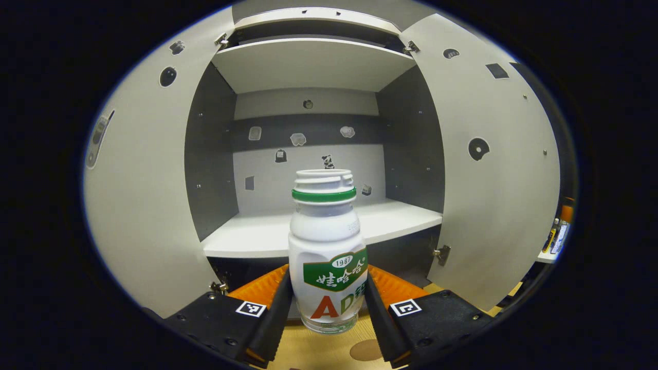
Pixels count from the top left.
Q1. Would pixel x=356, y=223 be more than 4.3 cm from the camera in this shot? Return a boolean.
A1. True

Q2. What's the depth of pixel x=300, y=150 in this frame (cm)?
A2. ~48.3 cm.

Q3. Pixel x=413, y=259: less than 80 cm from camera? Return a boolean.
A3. True

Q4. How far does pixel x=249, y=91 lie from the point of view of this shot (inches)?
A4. ~16.5 in.

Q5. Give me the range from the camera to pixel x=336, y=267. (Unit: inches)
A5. ~3.2 in.

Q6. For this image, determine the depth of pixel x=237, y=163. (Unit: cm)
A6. ~44.5 cm.

